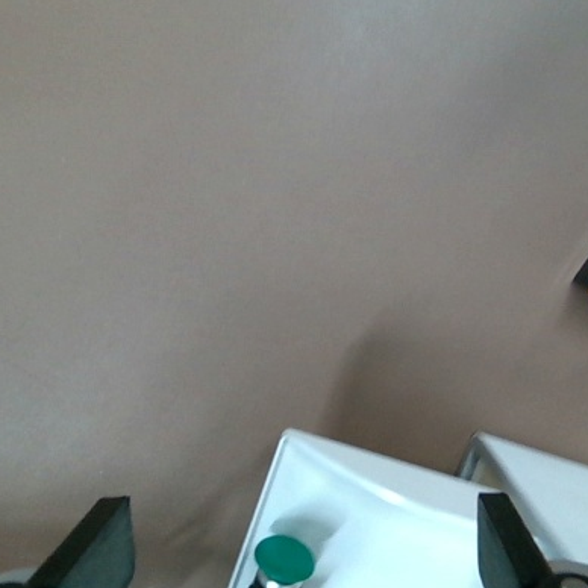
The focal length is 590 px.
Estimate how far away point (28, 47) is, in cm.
40.3
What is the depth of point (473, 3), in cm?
40.5
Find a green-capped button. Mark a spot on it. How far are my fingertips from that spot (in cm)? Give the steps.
Where the fingertips would meet: pixel (304, 505), depth ≈ 16.4 cm
Green-capped button: pixel (284, 558), depth ≈ 35.0 cm
Forward = object depth − fingertip depth = 35.0 − 16.4 = 18.6 cm
Right of the fingertips ≈ -2.5 cm
Down from the fingertips ≈ 10.0 cm
Total distance = √(forward² + right² + down²) = √(18.6² + (-2.5)² + 10.0²) = 21.3 cm
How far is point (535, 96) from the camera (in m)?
0.42
